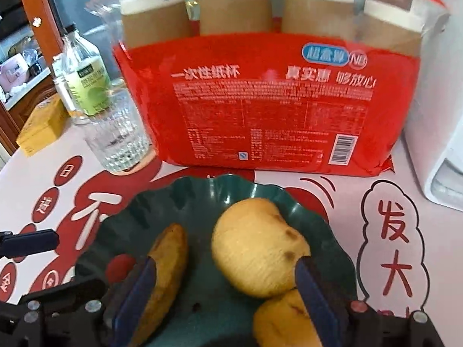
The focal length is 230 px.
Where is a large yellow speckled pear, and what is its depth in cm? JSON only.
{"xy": [257, 250], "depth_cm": 13.1}
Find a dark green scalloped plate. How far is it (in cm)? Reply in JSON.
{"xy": [210, 315], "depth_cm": 16.5}
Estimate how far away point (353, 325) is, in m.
0.065
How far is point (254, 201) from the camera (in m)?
0.164
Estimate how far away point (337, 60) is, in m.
0.133
